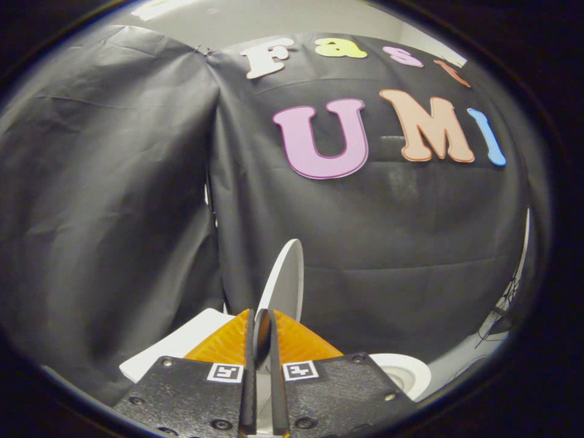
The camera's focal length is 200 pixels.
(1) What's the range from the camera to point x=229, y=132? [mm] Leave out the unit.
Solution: 666
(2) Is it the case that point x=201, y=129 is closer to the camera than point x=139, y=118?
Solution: No.
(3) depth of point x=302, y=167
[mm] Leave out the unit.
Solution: 605
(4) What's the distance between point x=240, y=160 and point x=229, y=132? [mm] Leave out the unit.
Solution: 160
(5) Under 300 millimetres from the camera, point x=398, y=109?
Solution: No.
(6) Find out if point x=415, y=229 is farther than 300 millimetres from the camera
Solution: Yes.
